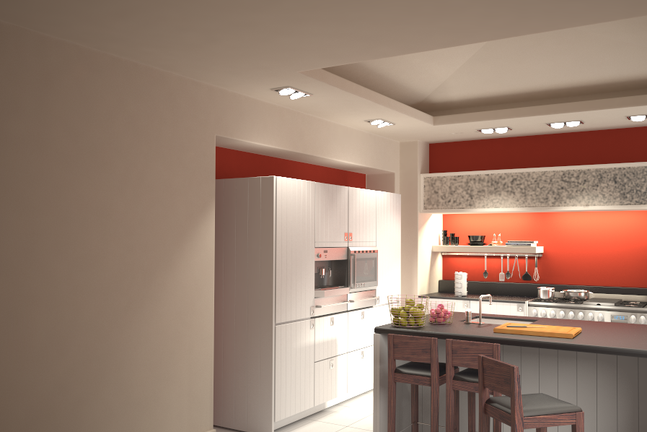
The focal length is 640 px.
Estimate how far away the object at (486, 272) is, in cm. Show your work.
Endpoints: (502, 255), (502, 281)
Physical size ≈ 34.5 cm
Size in pixels = 281 − 255 = 26 px
Depth = focal length × physical size ÷ size in pixels = 640 × 34.5 ÷ 26 = 849.2 cm
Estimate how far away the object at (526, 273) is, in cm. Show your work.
Endpoints: (525, 256), (530, 280)
Physical size ≈ 32.1 cm
Size in pixels = √((530 − 525)² + (280 − 256)²) = 25 px
Depth = focal length × physical size ÷ size in pixels = 640 × 32.1 ÷ 25 = 821.8 cm
